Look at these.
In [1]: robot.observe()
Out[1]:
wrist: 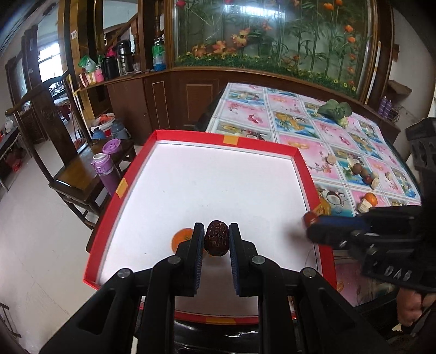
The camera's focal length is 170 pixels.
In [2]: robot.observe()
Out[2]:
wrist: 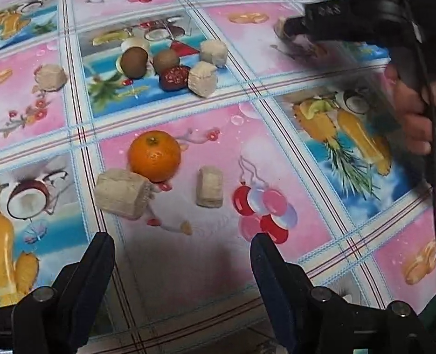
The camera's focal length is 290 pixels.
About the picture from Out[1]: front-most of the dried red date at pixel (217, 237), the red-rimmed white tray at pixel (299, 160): the dried red date
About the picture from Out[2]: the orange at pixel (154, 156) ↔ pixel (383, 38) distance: 17 cm
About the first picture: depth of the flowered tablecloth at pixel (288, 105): 52 cm
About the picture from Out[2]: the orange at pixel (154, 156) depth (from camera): 16 cm
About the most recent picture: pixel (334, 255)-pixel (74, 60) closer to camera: pixel (334, 255)
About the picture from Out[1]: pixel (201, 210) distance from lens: 21 cm
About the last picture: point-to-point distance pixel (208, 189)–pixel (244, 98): 10 cm
